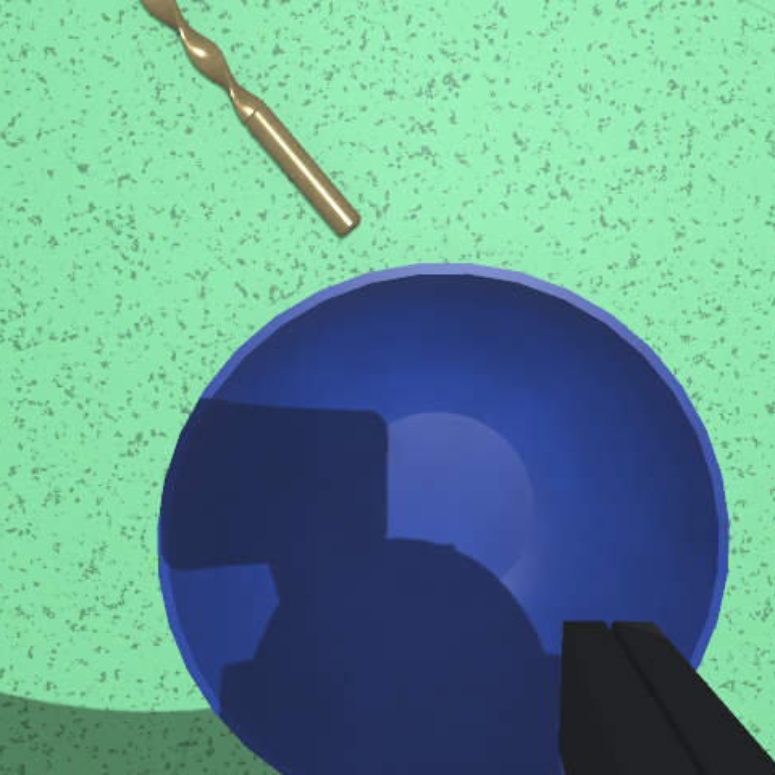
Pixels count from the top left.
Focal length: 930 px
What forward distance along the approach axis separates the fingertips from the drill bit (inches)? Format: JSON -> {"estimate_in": 7.2}
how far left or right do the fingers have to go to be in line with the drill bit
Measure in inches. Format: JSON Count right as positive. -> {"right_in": -2.8}
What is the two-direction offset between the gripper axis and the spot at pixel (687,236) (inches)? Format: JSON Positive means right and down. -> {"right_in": 2.7, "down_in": -2.8}
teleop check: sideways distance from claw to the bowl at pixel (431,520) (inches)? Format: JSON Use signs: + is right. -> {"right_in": -0.6}
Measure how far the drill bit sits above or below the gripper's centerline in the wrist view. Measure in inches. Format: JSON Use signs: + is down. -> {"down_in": -4.2}
